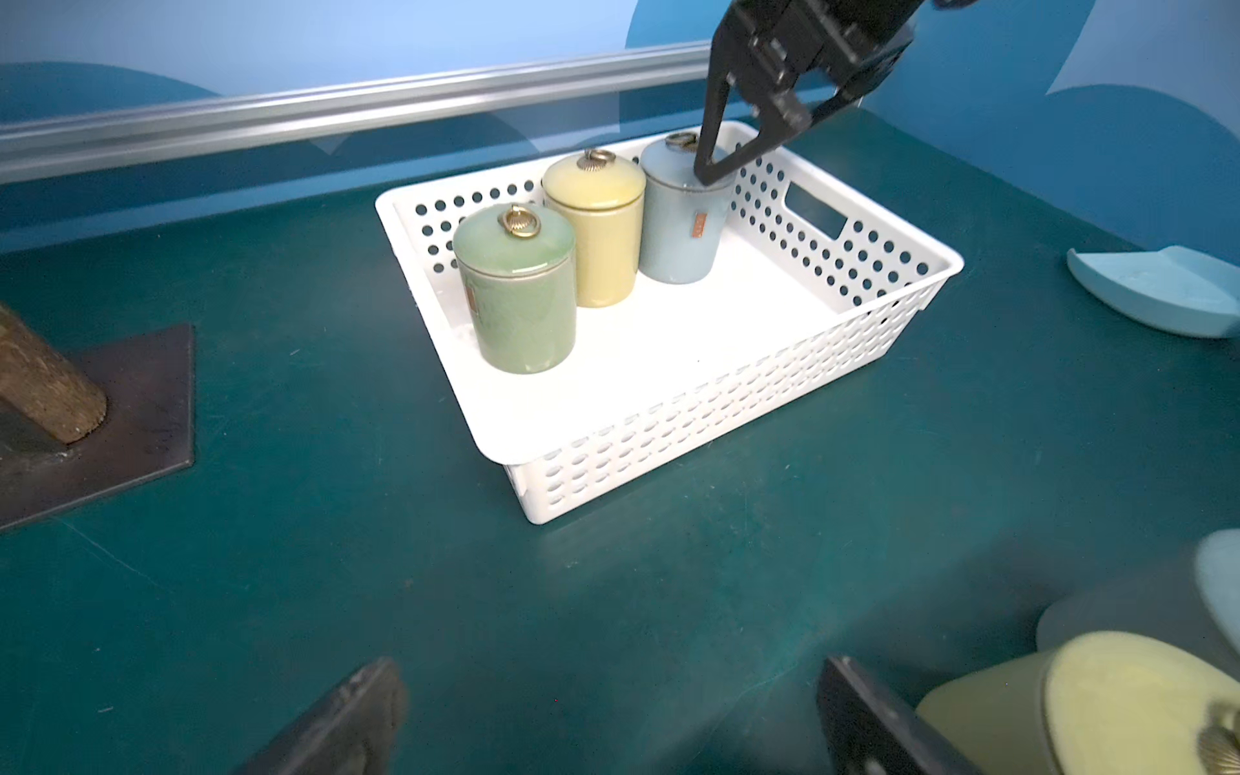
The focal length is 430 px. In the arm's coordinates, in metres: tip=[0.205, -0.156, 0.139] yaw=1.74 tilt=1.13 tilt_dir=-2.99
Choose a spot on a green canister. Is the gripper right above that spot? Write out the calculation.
Green canister: at (517, 287)
Going straight down, the gripper lands at: (603, 723)
Gap right in the image ≈ -0.056 m
Gap up in the image ≈ 0.198 m
Image right, in the arm's axes = (cos(yaw), sin(yaw)) = (cos(1.74), sin(1.74)) = (-0.168, 0.986)
Image up, in the arm's axes = (-sin(yaw), cos(yaw)) = (-0.986, -0.168)
Move = gap right * image right + gap up * image up = -0.056 * (-0.168, 0.986) + 0.198 * (-0.986, -0.168) = (-0.186, -0.088) m
Goal = tip + move = (0.205, -0.156) + (-0.186, -0.088) = (0.019, -0.244) m
Distance to move = sqrt((-0.186)^2 + (-0.088)^2) = 0.206 m
Lined up (within 0.02 m)? 0.206 >= 0.02, so no
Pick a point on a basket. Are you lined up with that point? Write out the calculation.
Basket: at (705, 416)
Going straight down, the gripper lands at: (603, 723)
Gap right in the image ≈ 0.057 m
Gap up in the image ≈ 0.138 m
Image right, in the arm's axes = (cos(yaw), sin(yaw)) = (cos(1.74), sin(1.74)) = (-0.168, 0.986)
Image up, in the arm's axes = (-sin(yaw), cos(yaw)) = (-0.986, -0.168)
Move = gap right * image right + gap up * image up = 0.057 * (-0.168, 0.986) + 0.138 * (-0.986, -0.168) = (-0.146, 0.033) m
Goal = tip + move = (0.205, -0.156) + (-0.146, 0.033) = (0.059, -0.123) m
Distance to move = sqrt((-0.146)^2 + 0.033^2) = 0.150 m
Lined up (within 0.02 m)? 0.150 >= 0.02, so no
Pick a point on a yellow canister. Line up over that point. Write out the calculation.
Yellow canister: at (593, 228)
Going straight down, the gripper lands at: (603, 723)
Gap right in the image ≈ -0.013 m
Gap up in the image ≈ 0.273 m
Image right, in the arm's axes = (cos(yaw), sin(yaw)) = (cos(1.74), sin(1.74)) = (-0.168, 0.986)
Image up, in the arm's axes = (-sin(yaw), cos(yaw)) = (-0.986, -0.168)
Move = gap right * image right + gap up * image up = -0.013 * (-0.168, 0.986) + 0.273 * (-0.986, -0.168) = (-0.267, -0.059) m
Goal = tip + move = (0.205, -0.156) + (-0.267, -0.059) = (-0.062, -0.215) m
Distance to move = sqrt((-0.267)^2 + (-0.059)^2) = 0.273 m
Lined up before moving (within 0.02 m)? 0.273 >= 0.02, so no
